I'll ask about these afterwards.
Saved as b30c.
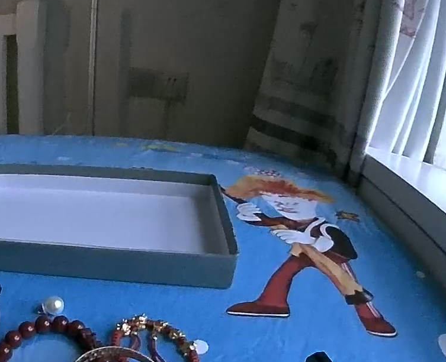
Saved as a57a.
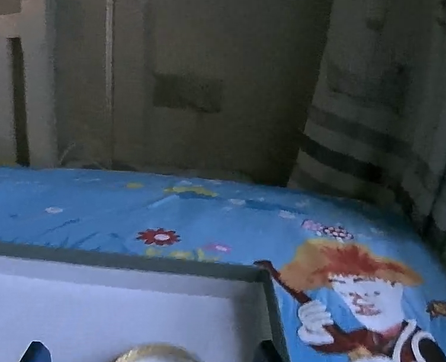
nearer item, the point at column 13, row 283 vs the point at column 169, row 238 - the point at column 13, row 283
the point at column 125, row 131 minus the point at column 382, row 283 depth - 60.9 cm
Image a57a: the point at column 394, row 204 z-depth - 55.9 cm
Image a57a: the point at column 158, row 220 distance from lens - 38.0 cm
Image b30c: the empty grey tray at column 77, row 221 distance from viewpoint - 34.3 cm
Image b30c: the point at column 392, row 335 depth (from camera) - 26.8 cm
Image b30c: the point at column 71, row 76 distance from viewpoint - 102.2 cm
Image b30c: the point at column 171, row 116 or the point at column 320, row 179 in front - the point at column 320, row 179
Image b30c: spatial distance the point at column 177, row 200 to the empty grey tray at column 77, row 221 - 12.3 cm
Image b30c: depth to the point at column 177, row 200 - 42.3 cm
